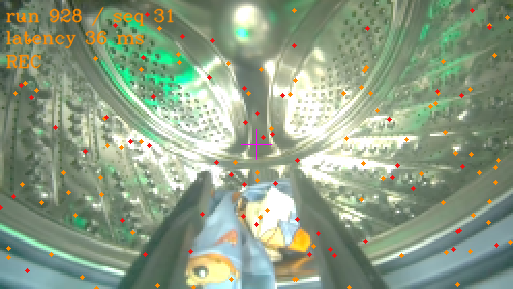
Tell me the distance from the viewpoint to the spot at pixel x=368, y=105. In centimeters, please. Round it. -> 31 centimetres from the camera.
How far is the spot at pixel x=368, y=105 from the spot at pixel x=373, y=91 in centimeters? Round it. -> Just about 2 centimetres.
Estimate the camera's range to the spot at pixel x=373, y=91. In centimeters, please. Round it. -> 30 centimetres from the camera.
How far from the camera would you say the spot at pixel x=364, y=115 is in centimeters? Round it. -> The camera is 31 centimetres from the spot at pixel x=364, y=115.
